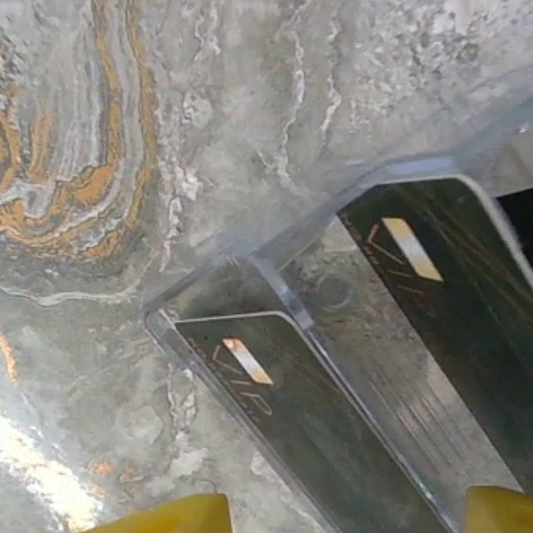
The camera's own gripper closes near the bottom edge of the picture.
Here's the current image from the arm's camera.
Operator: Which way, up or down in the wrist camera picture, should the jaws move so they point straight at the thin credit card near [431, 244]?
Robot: up
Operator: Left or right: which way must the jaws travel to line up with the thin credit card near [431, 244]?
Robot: right
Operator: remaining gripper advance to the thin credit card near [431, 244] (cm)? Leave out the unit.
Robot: 0.8
